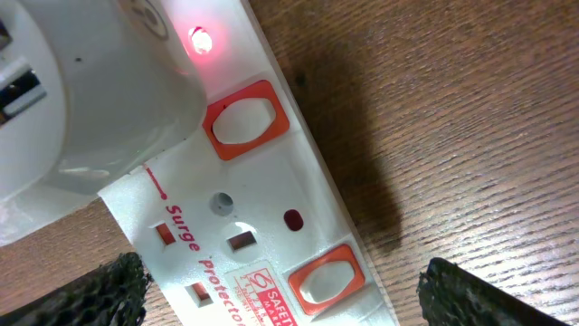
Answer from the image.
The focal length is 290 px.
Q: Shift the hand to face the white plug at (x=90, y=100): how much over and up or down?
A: left by 3.2 centimeters, up by 6.0 centimeters
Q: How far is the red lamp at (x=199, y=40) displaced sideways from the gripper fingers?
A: left by 2.2 centimeters
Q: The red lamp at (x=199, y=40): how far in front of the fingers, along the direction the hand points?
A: roughly 0.9 centimeters
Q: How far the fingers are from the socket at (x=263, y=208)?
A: roughly 2.5 centimeters
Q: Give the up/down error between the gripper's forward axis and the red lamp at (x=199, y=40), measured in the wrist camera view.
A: up by 6.8 centimeters
